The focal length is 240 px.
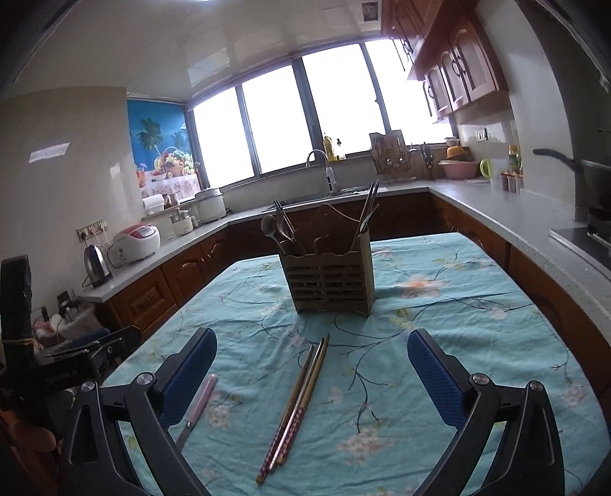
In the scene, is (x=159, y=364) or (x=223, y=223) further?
(x=223, y=223)

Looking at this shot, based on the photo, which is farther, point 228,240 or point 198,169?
point 198,169

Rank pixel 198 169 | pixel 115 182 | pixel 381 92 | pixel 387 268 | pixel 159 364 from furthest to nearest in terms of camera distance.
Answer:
1. pixel 198 169
2. pixel 381 92
3. pixel 115 182
4. pixel 387 268
5. pixel 159 364

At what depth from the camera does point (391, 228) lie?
4.218 ft

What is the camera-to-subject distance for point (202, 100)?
1.815 meters

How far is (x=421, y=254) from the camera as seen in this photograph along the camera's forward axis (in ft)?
1.659

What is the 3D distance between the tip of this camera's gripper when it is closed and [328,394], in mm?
157

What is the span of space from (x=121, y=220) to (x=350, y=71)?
7.019 ft

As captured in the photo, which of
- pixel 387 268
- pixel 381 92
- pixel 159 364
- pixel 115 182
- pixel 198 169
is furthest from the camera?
pixel 198 169

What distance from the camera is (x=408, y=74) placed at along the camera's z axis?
124.3 cm

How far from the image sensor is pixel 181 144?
1833 mm

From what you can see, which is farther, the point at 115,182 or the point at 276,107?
the point at 276,107

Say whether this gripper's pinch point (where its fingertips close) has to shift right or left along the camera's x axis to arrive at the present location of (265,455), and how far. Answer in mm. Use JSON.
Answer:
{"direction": "left", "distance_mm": 45}

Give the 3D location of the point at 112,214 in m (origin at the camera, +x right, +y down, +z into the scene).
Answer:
(-1.327, -0.316, 1.142)

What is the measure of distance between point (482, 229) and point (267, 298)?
2.083 feet

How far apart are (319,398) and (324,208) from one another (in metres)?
0.286

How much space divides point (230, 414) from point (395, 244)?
20.92 inches

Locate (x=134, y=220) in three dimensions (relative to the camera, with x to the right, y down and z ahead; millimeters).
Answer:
(-1264, -295, 1333)

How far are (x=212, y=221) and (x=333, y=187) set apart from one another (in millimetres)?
1008

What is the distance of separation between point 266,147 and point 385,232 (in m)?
1.364

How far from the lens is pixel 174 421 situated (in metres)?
0.060

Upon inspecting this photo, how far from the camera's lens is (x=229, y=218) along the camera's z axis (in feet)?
5.670

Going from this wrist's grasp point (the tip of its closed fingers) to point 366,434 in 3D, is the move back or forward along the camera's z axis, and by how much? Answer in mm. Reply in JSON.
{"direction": "forward", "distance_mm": 46}

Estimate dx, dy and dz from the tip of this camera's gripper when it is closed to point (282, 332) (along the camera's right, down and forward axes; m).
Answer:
(-0.046, 0.077, 0.235)

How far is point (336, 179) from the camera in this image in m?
1.777

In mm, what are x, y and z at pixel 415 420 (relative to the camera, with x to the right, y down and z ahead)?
(102, 155, 172)

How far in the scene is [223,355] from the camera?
333 millimetres
